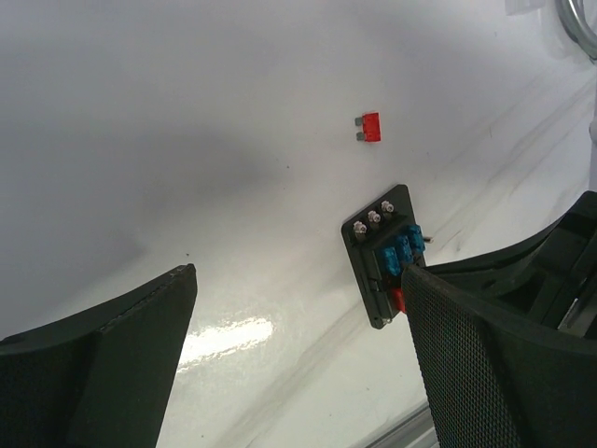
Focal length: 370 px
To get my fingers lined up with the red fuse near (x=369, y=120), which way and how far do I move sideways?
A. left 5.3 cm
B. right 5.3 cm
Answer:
B
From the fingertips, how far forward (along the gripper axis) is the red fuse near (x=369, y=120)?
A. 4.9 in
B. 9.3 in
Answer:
A
